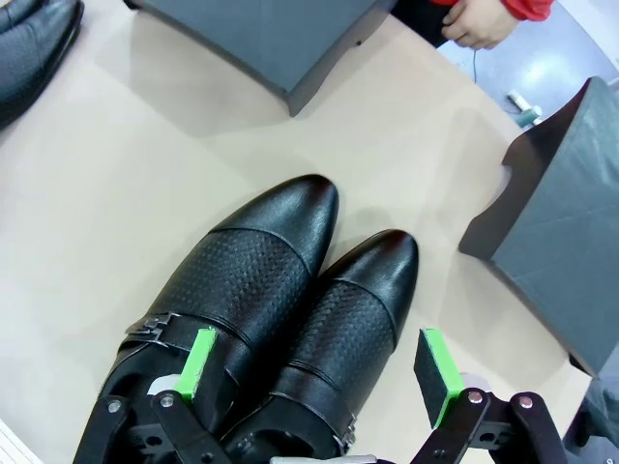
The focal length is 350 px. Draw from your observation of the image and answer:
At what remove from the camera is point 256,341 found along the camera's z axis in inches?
7.61

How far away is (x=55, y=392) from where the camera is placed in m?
0.224

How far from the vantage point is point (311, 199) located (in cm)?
24.6

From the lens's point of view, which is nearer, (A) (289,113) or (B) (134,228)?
(B) (134,228)

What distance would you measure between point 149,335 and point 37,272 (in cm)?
15.7

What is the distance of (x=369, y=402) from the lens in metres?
0.270

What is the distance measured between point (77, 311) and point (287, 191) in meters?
0.199

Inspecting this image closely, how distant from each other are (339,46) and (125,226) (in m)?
0.227

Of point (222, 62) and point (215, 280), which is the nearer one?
point (215, 280)

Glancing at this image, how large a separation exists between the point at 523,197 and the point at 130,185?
328mm

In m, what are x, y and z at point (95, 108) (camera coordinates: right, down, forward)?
(-0.199, -0.121, 0.266)

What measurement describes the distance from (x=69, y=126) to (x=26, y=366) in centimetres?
22.3

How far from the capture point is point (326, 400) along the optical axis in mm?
180

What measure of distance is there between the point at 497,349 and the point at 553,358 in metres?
0.091

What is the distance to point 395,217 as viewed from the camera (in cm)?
29.8

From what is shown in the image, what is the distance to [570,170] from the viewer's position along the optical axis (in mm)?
240

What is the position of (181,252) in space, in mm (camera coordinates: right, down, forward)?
(-101, 11, 264)

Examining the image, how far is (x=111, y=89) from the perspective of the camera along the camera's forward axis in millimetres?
272

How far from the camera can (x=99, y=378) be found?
0.772 feet

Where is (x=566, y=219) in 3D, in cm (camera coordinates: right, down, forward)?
(21.7, -1.6, 24.1)

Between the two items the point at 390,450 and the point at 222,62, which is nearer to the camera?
the point at 390,450
